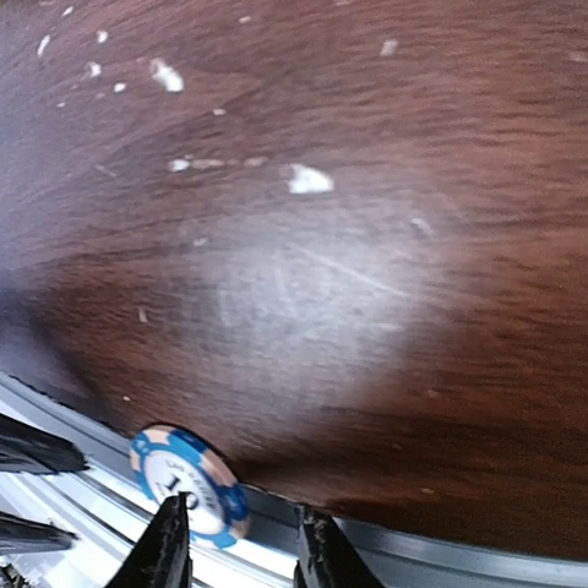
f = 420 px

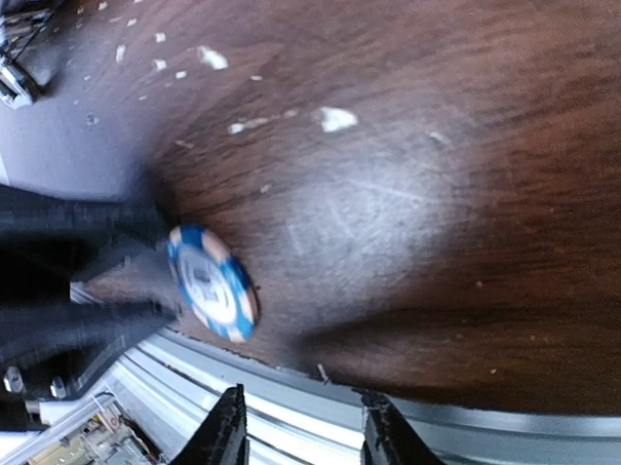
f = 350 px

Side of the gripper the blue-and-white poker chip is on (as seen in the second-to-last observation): left
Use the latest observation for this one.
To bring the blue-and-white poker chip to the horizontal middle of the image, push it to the right.
